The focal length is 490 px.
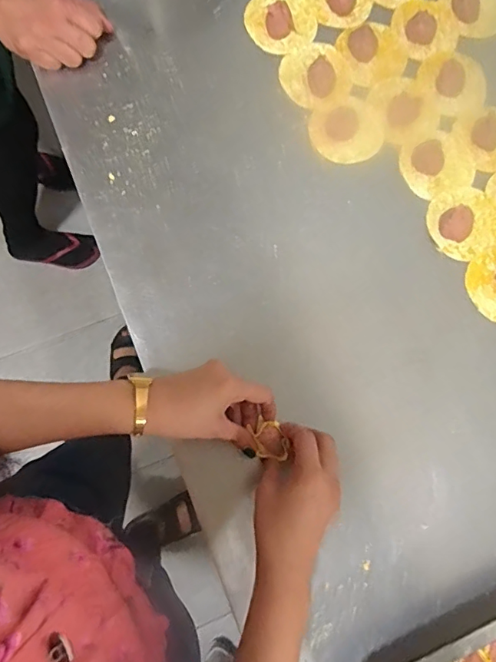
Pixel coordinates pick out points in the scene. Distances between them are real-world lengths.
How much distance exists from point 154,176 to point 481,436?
43.6 centimetres

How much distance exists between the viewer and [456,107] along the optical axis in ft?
1.851

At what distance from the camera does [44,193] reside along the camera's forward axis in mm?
1306

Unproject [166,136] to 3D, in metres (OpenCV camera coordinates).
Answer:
(-0.090, -0.215, 0.544)

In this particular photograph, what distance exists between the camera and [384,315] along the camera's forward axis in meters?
0.522

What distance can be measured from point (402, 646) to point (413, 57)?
62.3 centimetres

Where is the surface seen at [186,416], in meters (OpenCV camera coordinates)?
(-0.052, 0.073, 0.415)

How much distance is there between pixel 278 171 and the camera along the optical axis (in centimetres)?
54.3

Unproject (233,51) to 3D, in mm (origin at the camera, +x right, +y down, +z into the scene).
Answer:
(-17, -324, 571)

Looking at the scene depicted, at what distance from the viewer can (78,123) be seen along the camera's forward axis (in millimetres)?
538

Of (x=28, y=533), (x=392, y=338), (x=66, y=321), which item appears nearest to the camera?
(x=28, y=533)

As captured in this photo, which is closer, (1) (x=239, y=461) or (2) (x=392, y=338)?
(1) (x=239, y=461)

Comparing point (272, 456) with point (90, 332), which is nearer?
point (272, 456)

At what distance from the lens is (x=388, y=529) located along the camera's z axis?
18.67 inches

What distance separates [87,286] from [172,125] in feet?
2.662

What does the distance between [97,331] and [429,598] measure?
1.012 metres

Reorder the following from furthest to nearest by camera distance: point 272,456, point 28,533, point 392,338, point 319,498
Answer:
1. point 392,338
2. point 272,456
3. point 319,498
4. point 28,533

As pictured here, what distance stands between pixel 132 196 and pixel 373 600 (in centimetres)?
46.9

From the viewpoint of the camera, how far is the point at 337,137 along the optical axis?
21.78 inches

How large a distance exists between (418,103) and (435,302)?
0.234 metres

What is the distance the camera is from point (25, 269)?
1263 millimetres

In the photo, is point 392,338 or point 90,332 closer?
point 392,338

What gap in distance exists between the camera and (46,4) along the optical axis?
1.688 ft
